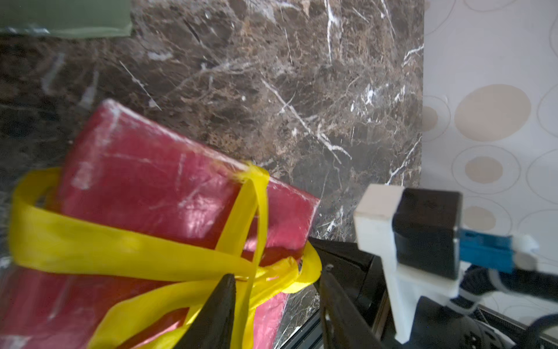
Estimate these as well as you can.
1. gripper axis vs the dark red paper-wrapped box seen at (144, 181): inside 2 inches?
nope
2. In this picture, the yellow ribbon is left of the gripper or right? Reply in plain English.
left
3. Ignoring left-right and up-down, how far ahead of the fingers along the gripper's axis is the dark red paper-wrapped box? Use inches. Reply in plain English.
0.3 inches forward.
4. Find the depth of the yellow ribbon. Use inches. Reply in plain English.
Its depth is about 2.6 inches.
